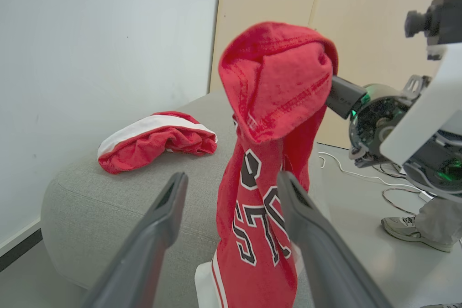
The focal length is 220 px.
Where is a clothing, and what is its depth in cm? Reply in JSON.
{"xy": [168, 132], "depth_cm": 39.9}
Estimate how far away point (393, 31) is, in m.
1.193
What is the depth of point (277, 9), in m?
1.290
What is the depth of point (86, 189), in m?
0.385
